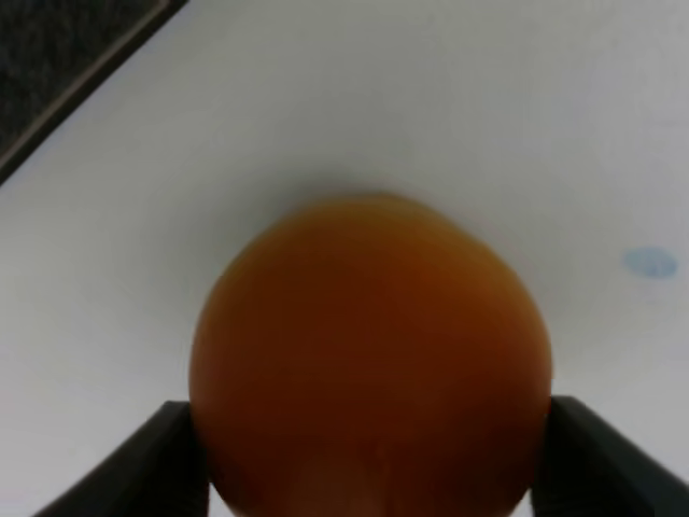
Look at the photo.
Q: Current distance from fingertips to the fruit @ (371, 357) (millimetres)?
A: 36
